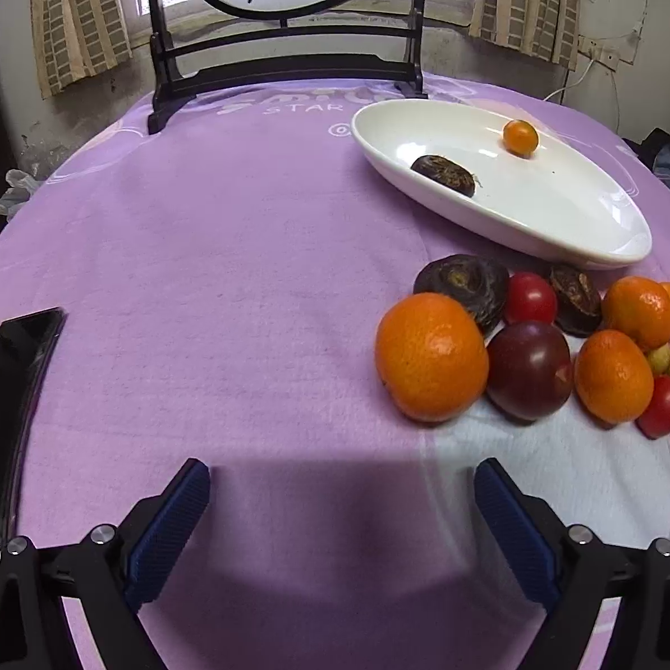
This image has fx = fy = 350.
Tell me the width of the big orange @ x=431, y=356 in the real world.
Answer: 3.7 cm
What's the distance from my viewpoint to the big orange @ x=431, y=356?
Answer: 10.3 cm
